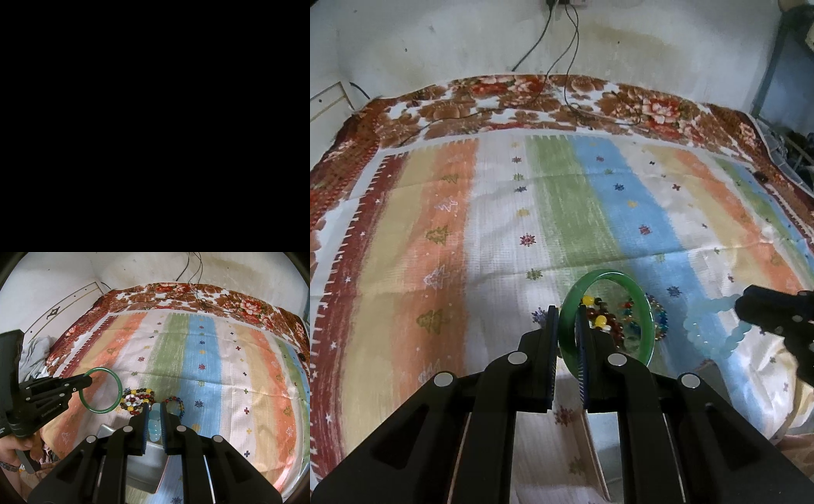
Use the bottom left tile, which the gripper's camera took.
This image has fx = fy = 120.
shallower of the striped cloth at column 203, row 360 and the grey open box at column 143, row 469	grey open box
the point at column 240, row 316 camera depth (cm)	50.4
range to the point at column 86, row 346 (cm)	48.7
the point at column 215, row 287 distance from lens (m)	0.611
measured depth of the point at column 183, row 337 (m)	0.421
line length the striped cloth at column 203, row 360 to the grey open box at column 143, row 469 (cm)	33.4
